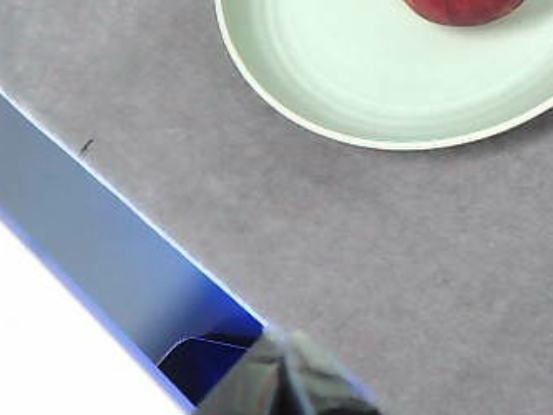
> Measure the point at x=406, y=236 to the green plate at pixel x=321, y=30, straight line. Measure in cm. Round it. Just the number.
11
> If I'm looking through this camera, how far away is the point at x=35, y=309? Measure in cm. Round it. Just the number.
38
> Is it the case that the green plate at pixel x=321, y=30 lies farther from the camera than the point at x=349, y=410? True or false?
True
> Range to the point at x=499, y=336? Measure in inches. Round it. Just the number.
12
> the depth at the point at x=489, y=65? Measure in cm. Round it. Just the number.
34
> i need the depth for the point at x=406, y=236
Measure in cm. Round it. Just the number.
33
